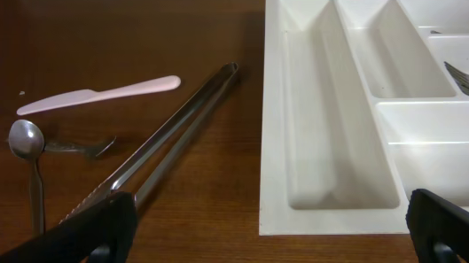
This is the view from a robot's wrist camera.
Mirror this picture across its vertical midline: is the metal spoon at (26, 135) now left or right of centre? right
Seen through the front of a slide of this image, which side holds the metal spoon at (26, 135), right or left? left
